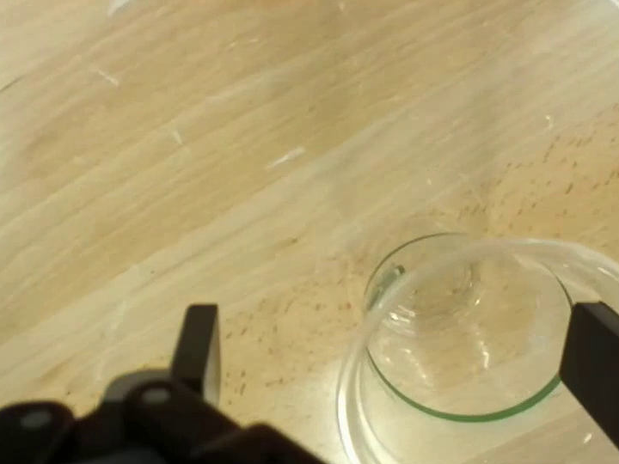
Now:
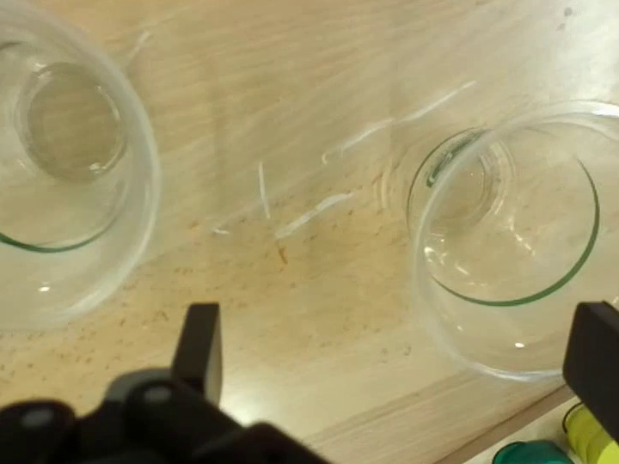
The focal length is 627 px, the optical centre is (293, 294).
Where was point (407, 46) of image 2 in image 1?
out of view
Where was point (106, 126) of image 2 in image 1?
out of view
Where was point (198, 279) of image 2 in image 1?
out of view
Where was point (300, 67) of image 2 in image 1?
out of view
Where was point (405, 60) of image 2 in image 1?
out of view
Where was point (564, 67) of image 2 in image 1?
out of view
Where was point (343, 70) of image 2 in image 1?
out of view
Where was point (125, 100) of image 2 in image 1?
out of view
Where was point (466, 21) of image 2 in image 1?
out of view
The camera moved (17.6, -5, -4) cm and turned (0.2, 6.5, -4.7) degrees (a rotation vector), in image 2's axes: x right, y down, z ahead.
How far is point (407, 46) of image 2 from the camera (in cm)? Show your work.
Match in image 1: out of view, so can't triangulate
Depth ≈ 28.0 cm
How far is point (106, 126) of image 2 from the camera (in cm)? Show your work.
Match in image 1: out of view, so can't triangulate
Depth ≈ 28.0 cm
